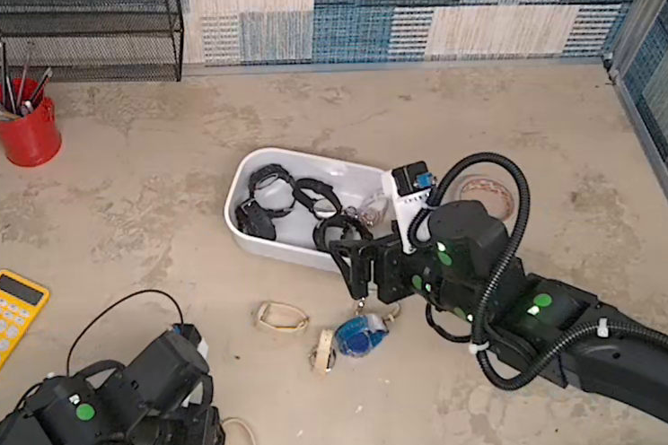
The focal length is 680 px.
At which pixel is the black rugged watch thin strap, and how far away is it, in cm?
(272, 187), 106.9 cm
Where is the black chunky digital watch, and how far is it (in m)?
(252, 220), 0.962 m
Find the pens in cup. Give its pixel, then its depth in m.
(4, 101), 1.067 m
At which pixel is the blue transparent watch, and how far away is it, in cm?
(357, 335), 85.4 cm
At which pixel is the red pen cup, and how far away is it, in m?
(33, 139), 1.103 m
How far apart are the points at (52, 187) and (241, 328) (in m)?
0.40
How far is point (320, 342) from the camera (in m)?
0.87
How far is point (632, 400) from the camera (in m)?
0.54
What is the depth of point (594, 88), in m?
1.20
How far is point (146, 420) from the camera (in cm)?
61.8
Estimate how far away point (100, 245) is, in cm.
101.0
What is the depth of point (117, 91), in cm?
120.7
